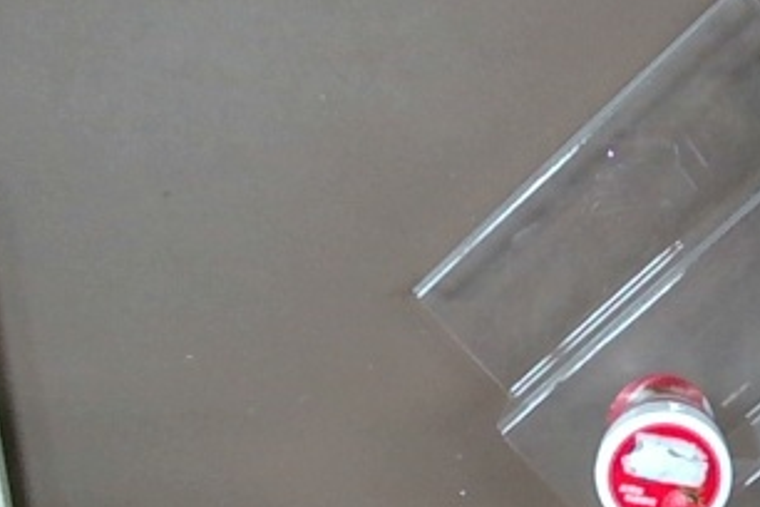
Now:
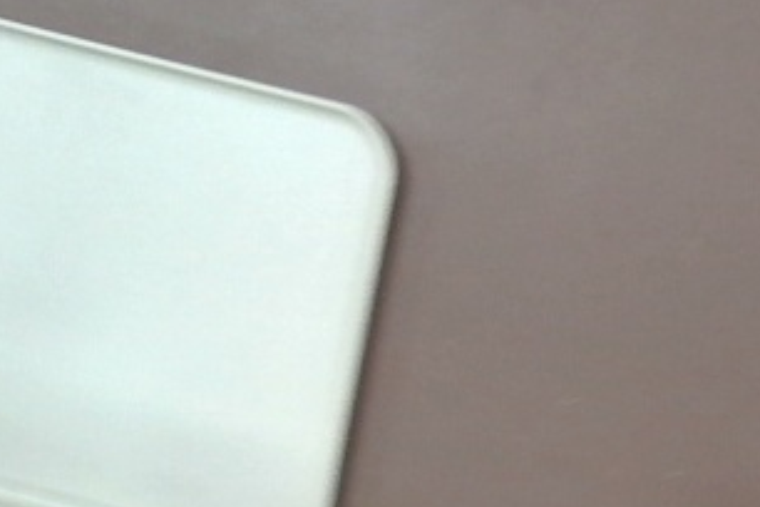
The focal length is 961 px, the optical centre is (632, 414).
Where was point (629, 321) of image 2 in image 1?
[215, 268]
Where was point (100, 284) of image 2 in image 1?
out of view
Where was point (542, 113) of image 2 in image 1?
[71, 96]
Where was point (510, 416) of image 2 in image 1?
[141, 383]
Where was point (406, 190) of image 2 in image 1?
out of view
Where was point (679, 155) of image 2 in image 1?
[205, 101]
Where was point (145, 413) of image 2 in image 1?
out of view
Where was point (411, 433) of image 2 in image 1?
[61, 423]
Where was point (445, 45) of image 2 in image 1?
out of view
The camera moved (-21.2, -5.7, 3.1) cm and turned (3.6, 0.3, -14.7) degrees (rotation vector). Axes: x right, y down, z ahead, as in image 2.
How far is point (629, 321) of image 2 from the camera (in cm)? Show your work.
In image 1: (215, 268)
Lens distortion: small
With the camera's turn undone = (215, 268) rotated by (-3.6, -0.3, 14.7) degrees = (256, 228)
Shift in x = 256 - 629 = -373 px
Pixels from centre = 256 - 632 = -376 px
Depth = (focal length × move right - pixels from centre × move ahead) / shift = (961 × (-21.2) - (-376) × 3.1) / (-373) = (-20373.2 - (-1165.6)) / (-373) = -19207.6 / (-373) = 51.5 cm
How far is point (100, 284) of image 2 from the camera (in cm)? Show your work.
In image 1: out of view, so can't triangulate
Estimated depth ≈ 52.8 cm
